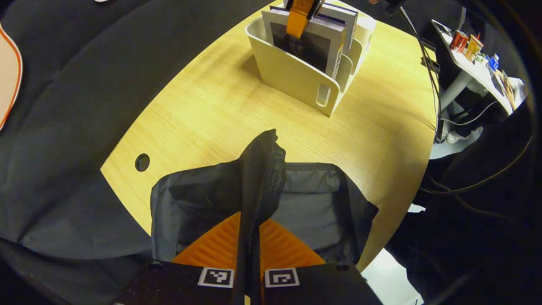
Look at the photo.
Say the depth of point <258, 265>.
Answer: 3 inches
Say which is more distant from the camera: point <207, 54> or point <403, 155>.
Answer: point <207, 54>
the camera and point <239, 25> more than 50 inches apart?
Answer: nope
Determine the additional camera distance of point <185, 83> over point <378, 180>.
Answer: 4 inches
Point <239, 25> is how far from point <378, 180>?
Answer: 28 inches
What's the camera depth reading for point <137, 73>?
Answer: 15 inches
Please determine how far apart point <207, 54> and point <403, 155> are.
Answer: 27 inches
